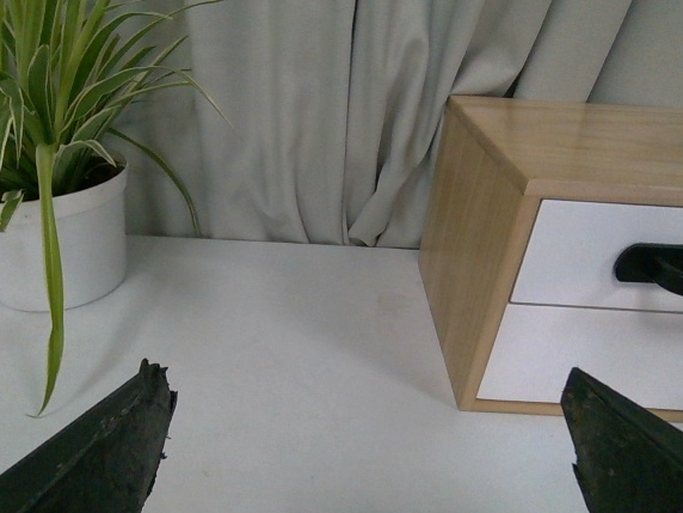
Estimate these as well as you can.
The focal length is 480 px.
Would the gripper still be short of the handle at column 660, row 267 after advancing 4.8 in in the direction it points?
Yep.

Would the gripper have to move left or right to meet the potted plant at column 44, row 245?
Left, no doubt.

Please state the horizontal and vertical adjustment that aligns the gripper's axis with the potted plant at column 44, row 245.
The gripper should go 225 mm to the left and 87 mm down.

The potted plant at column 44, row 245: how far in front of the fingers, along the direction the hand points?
Roughly 263 mm.

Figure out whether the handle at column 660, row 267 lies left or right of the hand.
I'm going with right.

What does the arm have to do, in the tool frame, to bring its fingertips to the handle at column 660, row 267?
In the end effector's own frame, reaching the handle at column 660, row 267 takes a move of 219 mm to the right, 75 mm down and 203 mm forward.

